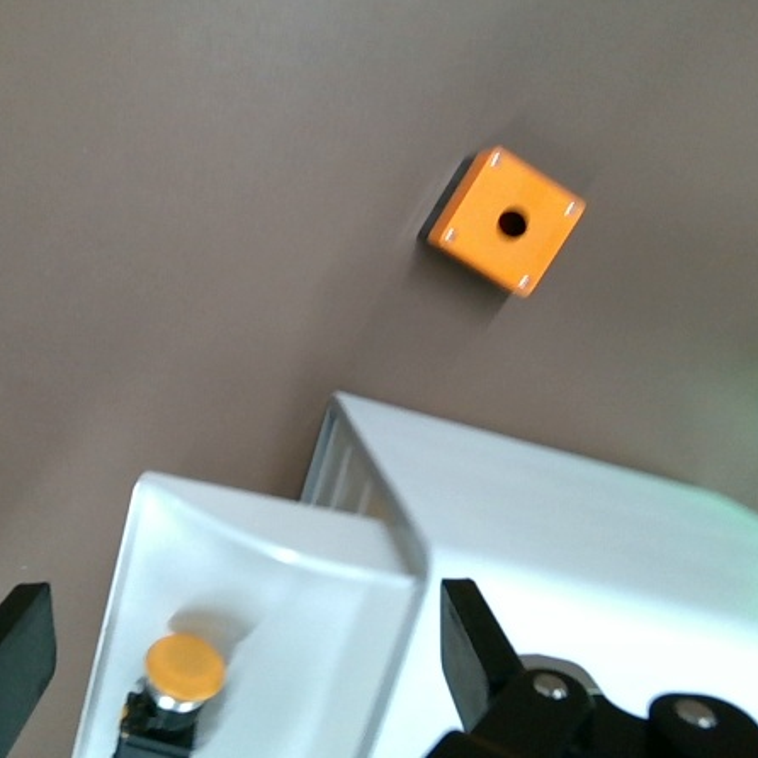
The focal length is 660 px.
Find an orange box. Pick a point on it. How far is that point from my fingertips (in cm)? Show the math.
Where the fingertips would meet: pixel (246, 592), depth ≈ 16.4 cm
Orange box: pixel (507, 221), depth ≈ 45.1 cm
Ahead = object depth − fingertip depth = 45.1 − 16.4 = 28.7 cm
Right of the fingertips ≈ 16.0 cm
Down from the fingertips ≈ -15.0 cm
Straight-line distance = √(ahead² + right² + down²) = √(28.7² + 16.0² + (-15.0)²) = 36.1 cm
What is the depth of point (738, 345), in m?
0.540
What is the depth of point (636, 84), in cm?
48.8
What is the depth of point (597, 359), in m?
0.534
